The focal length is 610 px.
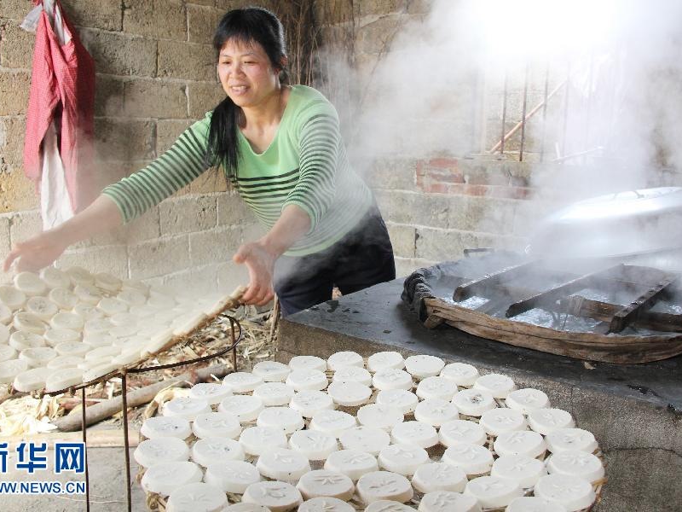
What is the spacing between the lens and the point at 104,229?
2.44 metres

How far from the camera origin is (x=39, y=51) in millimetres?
3622

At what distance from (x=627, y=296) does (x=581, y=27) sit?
7.27 ft

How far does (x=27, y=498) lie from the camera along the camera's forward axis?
2.81m

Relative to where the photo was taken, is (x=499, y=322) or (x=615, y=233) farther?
(x=615, y=233)

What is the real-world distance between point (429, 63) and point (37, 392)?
13.1 feet

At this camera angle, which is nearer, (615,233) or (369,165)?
(615,233)

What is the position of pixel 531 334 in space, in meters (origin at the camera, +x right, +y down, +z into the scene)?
(0.63, 0.26, 2.04)

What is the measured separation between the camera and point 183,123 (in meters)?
4.67

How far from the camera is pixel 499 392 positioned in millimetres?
1671

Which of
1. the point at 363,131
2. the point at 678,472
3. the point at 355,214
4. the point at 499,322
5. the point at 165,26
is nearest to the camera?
the point at 678,472

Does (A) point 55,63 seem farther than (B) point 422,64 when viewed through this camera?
No

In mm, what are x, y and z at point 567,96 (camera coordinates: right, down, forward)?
(1526, -1078, 4151)

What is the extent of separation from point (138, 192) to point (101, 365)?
42.3 inches

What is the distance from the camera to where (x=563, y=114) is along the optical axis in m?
4.42

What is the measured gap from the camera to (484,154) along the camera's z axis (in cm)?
471

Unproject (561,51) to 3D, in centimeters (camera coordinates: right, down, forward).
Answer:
(153, -142, 428)

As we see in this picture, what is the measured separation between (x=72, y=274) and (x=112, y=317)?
1.05ft

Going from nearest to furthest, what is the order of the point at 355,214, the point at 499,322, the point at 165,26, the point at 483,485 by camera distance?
the point at 483,485, the point at 499,322, the point at 355,214, the point at 165,26

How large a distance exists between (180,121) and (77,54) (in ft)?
3.48

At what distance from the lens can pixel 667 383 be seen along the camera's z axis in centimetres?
181

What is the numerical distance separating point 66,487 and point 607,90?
12.6ft

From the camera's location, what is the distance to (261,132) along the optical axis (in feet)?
9.10
